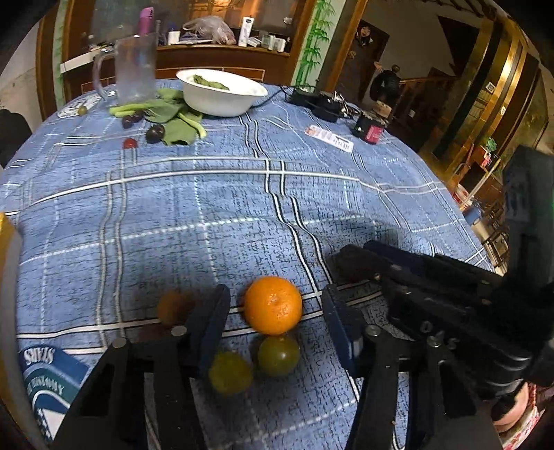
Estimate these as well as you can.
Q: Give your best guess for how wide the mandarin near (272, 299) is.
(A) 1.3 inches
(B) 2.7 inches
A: (A) 1.3 inches
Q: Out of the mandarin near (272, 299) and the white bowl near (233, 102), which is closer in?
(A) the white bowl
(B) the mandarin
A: (B) the mandarin
